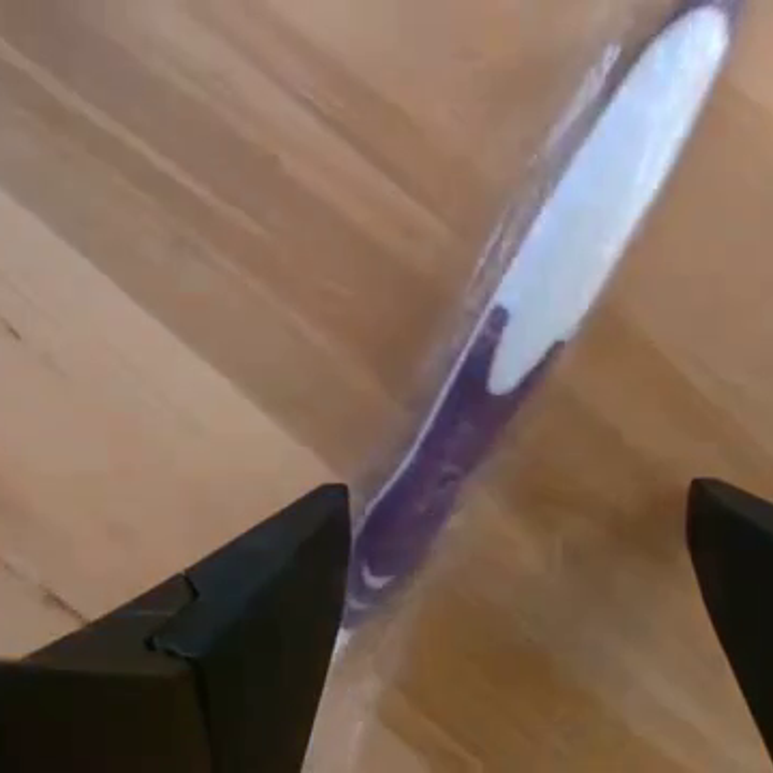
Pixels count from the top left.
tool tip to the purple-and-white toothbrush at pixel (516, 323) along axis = 1.1 cm.
